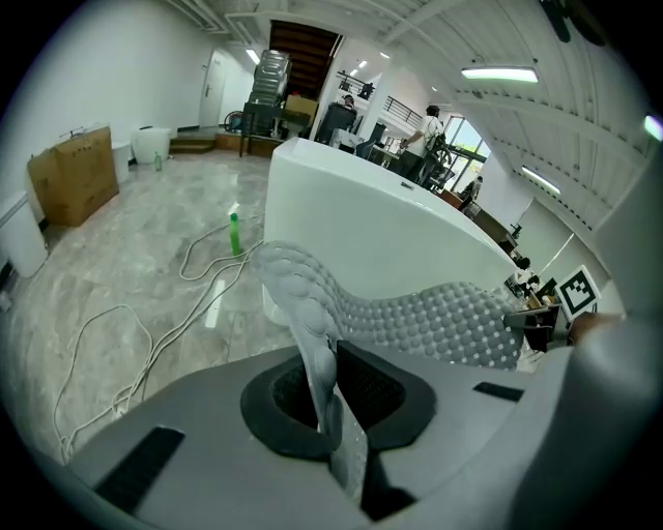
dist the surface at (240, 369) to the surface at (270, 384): 0.9 inches.
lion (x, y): Not in frame.
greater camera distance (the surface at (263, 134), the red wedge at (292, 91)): Not found.
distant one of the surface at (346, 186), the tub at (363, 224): The tub at (363, 224).
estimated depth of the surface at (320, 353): 3.6 inches.
